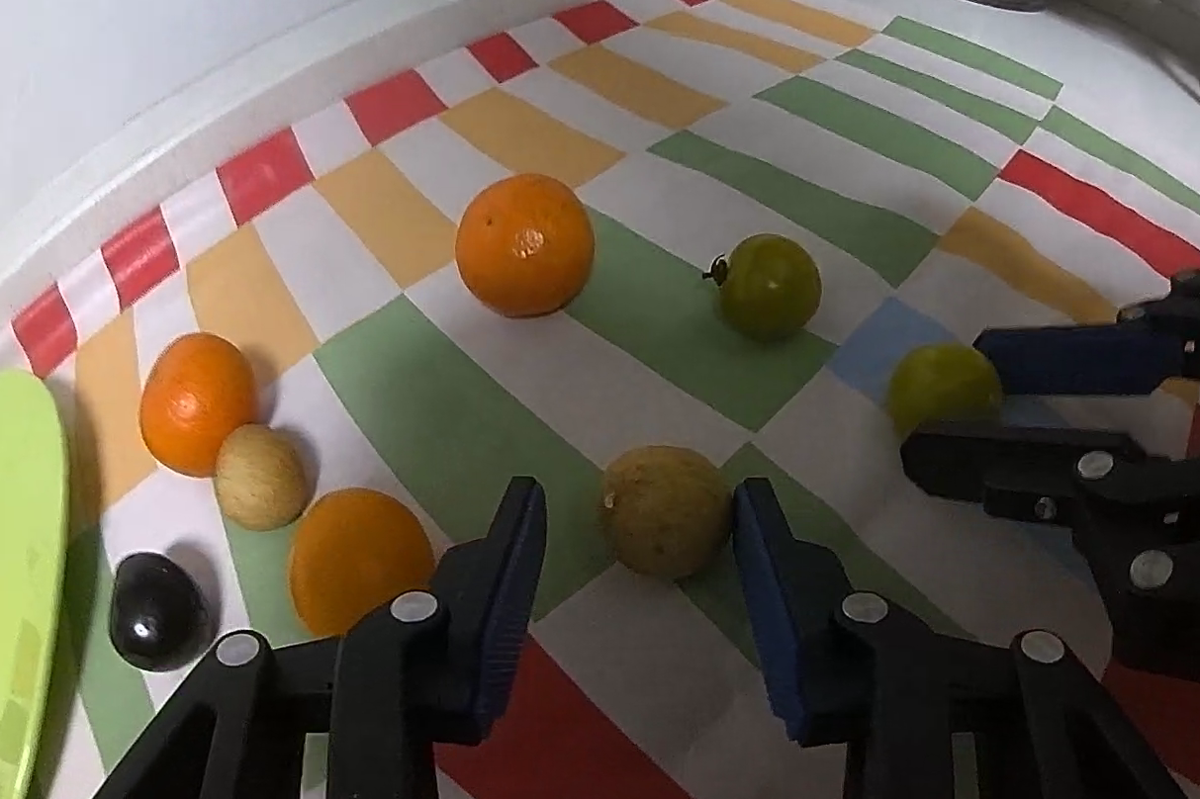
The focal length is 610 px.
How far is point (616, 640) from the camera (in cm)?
11.5
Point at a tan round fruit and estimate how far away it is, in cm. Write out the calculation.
Position in the image: (668, 524)
Endpoints: (661, 580), (670, 445)
Size in the image = √((670 − 661)² + (580 − 445)²) = 135 px
True size ≈ 2.7 cm
Distance from the camera = focal length × true size ÷ size in the image = 610 × 2.7 ÷ 135 = 12.2 cm
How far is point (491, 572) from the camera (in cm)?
8.7
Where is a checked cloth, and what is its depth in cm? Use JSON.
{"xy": [468, 420], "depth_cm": 15.5}
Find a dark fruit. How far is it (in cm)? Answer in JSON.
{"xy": [156, 610], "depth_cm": 9.7}
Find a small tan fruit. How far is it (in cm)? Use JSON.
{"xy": [262, 475], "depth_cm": 12.4}
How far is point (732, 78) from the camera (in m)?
0.278
